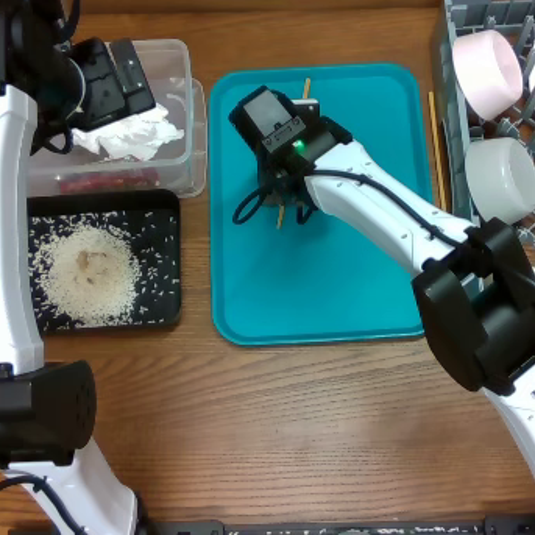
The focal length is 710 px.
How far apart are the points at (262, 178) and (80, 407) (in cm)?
43.9
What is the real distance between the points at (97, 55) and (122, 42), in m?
0.04
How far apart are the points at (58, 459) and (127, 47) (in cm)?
35.7
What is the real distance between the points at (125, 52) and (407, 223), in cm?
29.5
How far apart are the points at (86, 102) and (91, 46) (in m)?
0.05
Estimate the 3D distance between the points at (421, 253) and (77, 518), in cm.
36.2
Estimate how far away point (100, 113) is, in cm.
61.1
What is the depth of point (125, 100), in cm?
61.1
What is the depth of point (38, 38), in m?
0.46
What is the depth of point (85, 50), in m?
0.61
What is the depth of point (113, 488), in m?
0.64
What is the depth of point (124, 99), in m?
0.61
